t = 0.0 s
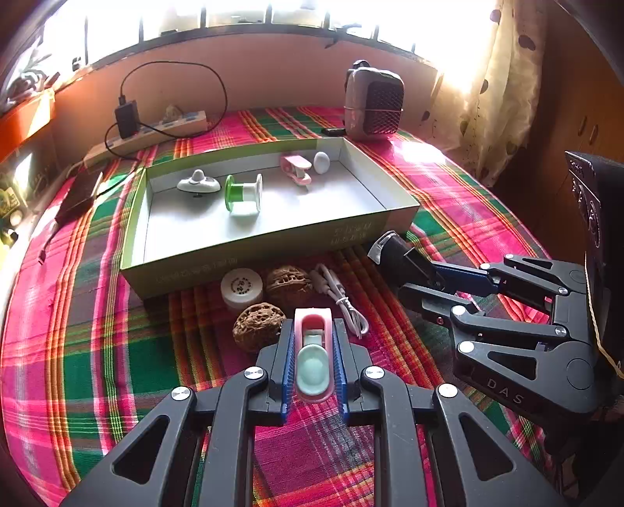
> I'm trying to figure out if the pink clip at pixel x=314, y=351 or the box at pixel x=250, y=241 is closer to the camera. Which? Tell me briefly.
The pink clip sits closer.
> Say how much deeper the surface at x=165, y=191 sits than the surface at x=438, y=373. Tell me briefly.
Looks like 8.8 cm.
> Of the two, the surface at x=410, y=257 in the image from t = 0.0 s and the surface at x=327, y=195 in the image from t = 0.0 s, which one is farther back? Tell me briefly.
The surface at x=327, y=195 in the image from t = 0.0 s is the farther one.
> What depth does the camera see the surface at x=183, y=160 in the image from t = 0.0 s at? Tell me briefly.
21.0 cm or so.
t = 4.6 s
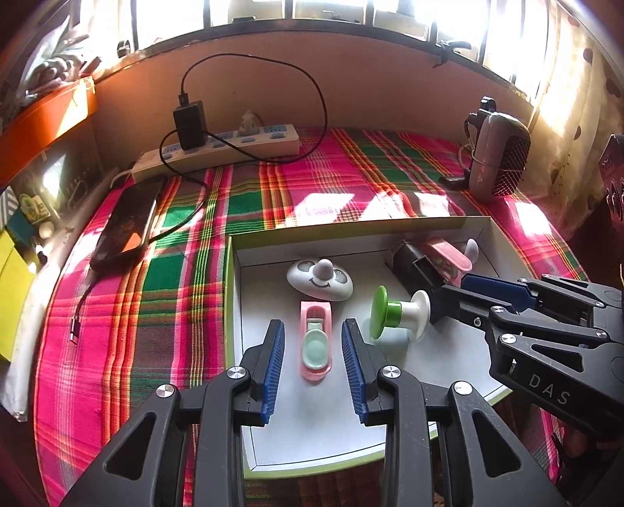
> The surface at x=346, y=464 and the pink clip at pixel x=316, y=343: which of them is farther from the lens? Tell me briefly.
Looks like the pink clip at pixel x=316, y=343.
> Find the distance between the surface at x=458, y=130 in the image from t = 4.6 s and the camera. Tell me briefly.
It's about 41.5 cm away.
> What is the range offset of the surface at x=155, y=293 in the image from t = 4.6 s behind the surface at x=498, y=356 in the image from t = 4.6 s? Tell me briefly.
The surface at x=155, y=293 in the image from t = 4.6 s is 9.7 cm farther back.
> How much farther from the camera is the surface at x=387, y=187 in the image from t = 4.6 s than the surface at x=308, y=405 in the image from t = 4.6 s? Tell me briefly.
Estimated 14.2 cm.
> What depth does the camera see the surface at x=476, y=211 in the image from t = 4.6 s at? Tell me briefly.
I'd say 25.5 cm.
